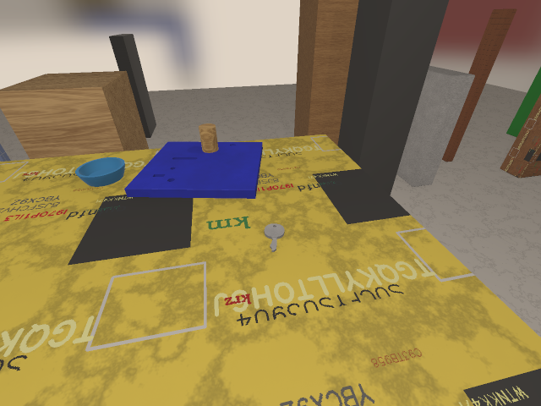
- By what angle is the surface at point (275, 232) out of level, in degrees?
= 0
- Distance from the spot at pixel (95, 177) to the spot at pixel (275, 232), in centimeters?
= 28
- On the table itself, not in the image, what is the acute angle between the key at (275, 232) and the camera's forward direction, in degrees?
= 4
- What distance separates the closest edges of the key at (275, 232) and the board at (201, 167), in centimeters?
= 6
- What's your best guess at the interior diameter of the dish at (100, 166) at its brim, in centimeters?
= 6
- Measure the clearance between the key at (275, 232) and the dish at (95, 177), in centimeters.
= 25
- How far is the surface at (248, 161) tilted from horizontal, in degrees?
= 0
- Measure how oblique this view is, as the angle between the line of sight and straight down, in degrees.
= 55
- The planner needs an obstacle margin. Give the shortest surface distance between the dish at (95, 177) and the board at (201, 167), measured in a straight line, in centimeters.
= 3
